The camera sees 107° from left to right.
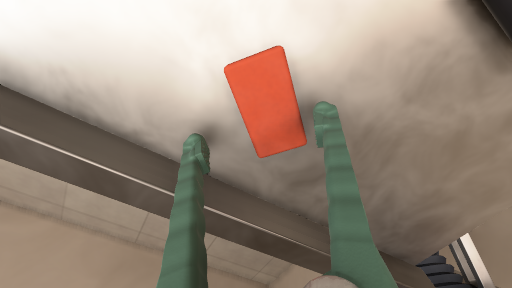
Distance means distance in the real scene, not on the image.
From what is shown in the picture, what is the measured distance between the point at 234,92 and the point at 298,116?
0.192 feet

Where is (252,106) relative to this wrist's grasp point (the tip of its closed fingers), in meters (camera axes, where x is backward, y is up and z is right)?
(0.011, 0.019, -0.005)

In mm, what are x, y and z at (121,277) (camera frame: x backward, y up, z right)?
(-1358, -950, -957)

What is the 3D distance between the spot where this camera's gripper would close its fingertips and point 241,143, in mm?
33

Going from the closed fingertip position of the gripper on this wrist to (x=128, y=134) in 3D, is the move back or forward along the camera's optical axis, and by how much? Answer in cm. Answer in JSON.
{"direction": "forward", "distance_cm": 1.9}

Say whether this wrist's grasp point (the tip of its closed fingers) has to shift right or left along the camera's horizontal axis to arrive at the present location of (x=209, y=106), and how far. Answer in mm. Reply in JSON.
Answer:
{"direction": "left", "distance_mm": 46}

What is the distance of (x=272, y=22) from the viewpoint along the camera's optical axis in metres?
0.149

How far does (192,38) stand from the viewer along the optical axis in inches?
6.05

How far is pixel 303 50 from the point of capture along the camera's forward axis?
0.158m

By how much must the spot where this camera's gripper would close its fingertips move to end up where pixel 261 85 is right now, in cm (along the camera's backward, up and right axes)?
(1.9, 3.4, 0.2)

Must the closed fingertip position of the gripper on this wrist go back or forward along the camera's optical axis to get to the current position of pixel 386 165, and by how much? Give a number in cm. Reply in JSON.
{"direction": "forward", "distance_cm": 3.9}

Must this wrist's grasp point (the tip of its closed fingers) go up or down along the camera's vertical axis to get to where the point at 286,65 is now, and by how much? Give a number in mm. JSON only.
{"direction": "up", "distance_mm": 48}

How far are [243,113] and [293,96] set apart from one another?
4.4 centimetres

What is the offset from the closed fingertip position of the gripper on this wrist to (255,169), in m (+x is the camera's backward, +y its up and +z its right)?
(-0.040, -0.041, -0.003)

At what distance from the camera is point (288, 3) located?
0.144 metres

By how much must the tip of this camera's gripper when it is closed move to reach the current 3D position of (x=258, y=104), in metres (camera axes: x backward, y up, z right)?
(0.012, 0.021, 0.000)

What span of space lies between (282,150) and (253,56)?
86 mm

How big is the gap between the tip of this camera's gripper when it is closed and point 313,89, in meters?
0.062

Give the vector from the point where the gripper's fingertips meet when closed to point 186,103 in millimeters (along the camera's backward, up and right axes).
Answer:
(-5, 25, -67)

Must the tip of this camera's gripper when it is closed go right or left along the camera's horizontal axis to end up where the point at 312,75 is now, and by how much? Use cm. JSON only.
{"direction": "right", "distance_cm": 4.7}
